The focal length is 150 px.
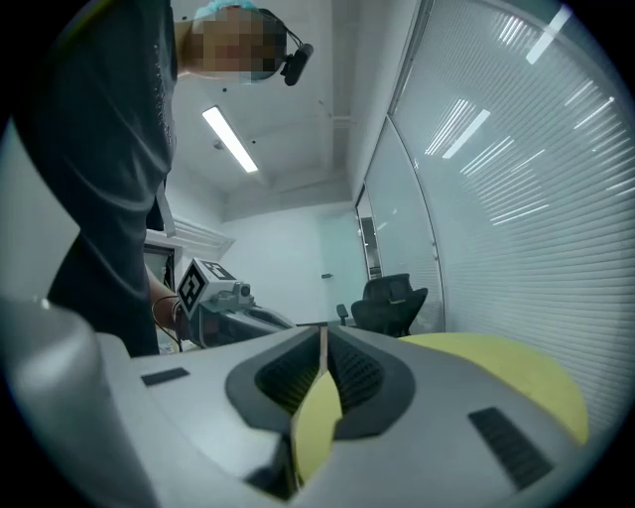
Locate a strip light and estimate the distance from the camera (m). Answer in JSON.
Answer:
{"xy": [229, 140], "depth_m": 1.479}

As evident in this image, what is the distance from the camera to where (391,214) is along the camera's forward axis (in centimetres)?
143.4

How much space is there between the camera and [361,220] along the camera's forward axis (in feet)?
9.586

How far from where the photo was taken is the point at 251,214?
313.0 cm

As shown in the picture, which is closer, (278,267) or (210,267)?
(210,267)

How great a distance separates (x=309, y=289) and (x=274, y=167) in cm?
270.9

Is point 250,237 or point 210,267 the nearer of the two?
point 210,267

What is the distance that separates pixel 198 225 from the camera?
7.070 ft

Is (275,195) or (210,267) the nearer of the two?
(210,267)

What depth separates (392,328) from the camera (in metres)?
0.950

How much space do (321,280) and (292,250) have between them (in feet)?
2.748

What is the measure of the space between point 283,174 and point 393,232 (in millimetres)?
2909

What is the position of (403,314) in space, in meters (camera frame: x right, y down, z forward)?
(0.531, 0.411, 0.872)

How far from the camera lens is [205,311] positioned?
15.1 cm

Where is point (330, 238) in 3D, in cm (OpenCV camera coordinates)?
(15.9, -26.4, 292.6)

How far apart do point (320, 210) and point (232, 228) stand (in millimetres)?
2074

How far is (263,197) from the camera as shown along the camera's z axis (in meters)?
3.169

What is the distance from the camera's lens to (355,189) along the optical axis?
2600mm
